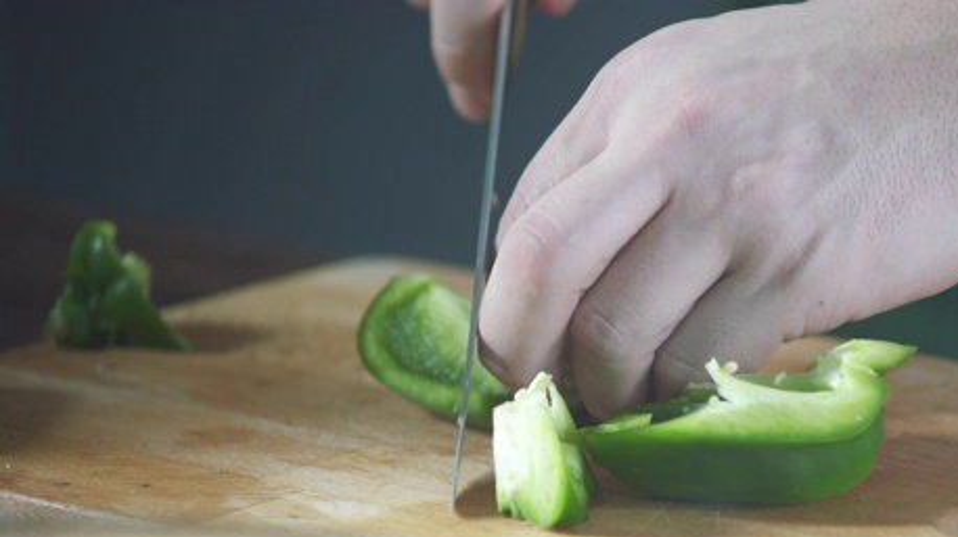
### From this photo, how wide is the pepper scrap at (758, 431)?
approx. 0.032 metres

